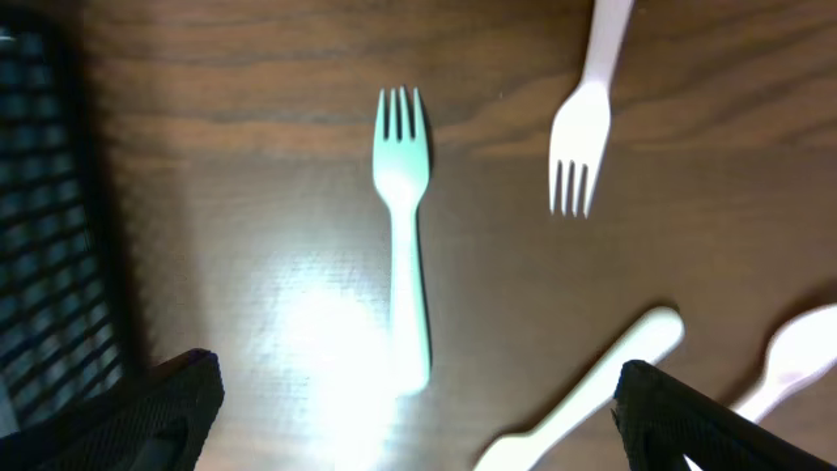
**the fork at x=399, y=149 less than 20 centimeters from the end effector fingertips**
yes

**how far left-right is the white utensil at x=651, y=335 relative to the hand
No need to be exact.**
13 centimeters to the right

**distance from camera to the white utensil at x=651, y=335? No need to be exact.**
approx. 23 centimeters

